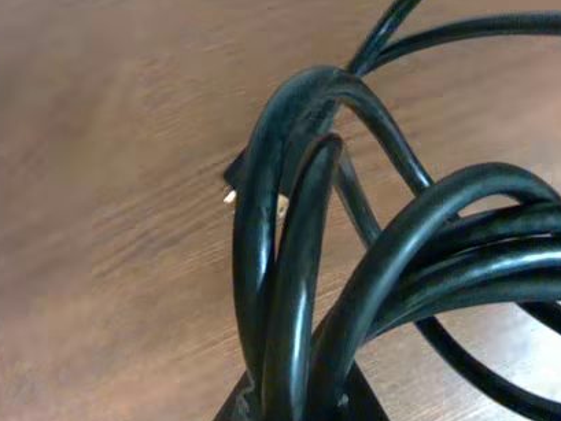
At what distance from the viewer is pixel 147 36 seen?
0.289 meters

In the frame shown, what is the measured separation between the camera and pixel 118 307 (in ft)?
0.847

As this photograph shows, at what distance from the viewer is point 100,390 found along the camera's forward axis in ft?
0.820

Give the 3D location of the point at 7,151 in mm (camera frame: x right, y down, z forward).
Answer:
(-159, -34, 271)

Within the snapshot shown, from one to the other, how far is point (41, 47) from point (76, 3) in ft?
0.118

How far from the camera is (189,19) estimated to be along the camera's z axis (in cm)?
29.3

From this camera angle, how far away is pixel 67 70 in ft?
0.925

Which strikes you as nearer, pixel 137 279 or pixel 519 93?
pixel 137 279

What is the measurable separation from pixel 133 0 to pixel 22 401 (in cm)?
24.6

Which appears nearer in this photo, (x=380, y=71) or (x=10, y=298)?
(x=10, y=298)

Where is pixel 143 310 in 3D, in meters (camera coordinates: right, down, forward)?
(-0.078, 0.057, 0.259)

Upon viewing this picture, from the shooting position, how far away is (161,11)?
293 mm

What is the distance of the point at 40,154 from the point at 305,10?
0.190m

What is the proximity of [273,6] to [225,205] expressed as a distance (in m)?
0.138

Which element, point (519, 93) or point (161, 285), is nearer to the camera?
point (161, 285)

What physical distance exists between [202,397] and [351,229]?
0.426 feet

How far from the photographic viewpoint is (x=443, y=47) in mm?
301

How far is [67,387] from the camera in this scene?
0.818ft

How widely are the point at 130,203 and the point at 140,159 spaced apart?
27 millimetres

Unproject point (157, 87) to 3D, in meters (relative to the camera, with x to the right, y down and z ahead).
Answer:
(-0.076, -0.077, 0.283)

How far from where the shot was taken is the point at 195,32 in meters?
0.291
